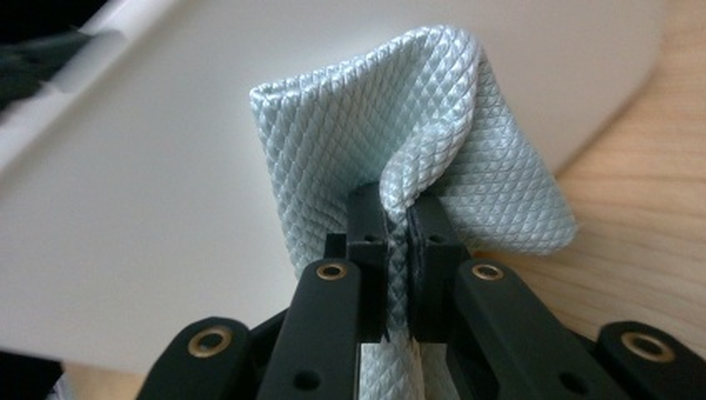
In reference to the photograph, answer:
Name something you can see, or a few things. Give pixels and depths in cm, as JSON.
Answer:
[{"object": "cloth", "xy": [375, 125], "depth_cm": 9.4}]

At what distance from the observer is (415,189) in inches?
3.66

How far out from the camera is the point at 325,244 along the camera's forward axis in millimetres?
92

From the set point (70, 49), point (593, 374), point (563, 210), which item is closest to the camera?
point (593, 374)

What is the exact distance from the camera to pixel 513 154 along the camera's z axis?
95 millimetres

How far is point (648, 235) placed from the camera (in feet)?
0.438

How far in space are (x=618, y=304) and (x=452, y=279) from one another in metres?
0.092

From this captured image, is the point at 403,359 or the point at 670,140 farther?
the point at 670,140

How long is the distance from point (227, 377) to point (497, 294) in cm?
4.6

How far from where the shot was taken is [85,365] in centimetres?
29.3

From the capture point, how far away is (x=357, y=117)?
90 mm

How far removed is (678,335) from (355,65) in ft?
0.429

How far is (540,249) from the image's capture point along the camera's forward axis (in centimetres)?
11.1

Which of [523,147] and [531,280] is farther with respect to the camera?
[531,280]

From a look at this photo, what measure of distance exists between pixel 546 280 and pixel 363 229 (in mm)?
100

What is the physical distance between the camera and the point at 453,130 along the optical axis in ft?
0.300

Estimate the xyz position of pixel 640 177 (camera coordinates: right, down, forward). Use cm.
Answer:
(11.7, -0.9, 14.6)

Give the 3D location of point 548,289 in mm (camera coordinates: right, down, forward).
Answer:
(77, 35, 141)
